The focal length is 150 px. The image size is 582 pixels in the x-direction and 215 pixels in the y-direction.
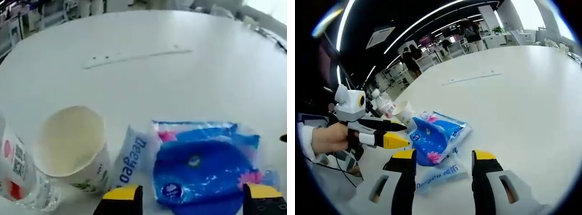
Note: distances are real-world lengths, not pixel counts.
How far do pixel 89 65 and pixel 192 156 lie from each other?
0.305 metres

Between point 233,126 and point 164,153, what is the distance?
0.120 metres

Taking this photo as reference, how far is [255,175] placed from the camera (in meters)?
0.135

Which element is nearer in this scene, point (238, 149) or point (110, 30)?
point (238, 149)

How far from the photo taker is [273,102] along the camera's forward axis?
270 mm

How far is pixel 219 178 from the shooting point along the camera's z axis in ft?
0.471

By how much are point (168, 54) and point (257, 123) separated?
0.271 m

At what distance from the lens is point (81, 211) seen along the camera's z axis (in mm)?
141

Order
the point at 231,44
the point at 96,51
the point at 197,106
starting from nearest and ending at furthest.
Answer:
the point at 197,106
the point at 96,51
the point at 231,44

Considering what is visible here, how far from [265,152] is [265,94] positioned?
0.601 feet

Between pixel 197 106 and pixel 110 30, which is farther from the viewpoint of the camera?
pixel 110 30

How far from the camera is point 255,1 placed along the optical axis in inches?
62.39

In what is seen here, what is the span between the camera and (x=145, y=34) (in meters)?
0.483

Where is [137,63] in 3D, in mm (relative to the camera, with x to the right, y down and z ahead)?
(-18, -100, 347)

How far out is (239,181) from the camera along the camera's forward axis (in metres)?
0.136

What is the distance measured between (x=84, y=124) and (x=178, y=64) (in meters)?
0.276

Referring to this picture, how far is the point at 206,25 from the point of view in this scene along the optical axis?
664 mm

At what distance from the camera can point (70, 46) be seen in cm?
43.5

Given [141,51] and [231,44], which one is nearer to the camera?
[141,51]

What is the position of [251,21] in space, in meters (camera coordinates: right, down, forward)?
(0.809, -0.750, 0.892)

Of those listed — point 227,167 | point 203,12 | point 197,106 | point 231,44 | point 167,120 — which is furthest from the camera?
point 203,12

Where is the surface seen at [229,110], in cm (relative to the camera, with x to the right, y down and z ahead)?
(15.3, 0.4, 24.8)

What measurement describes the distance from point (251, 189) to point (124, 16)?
828mm
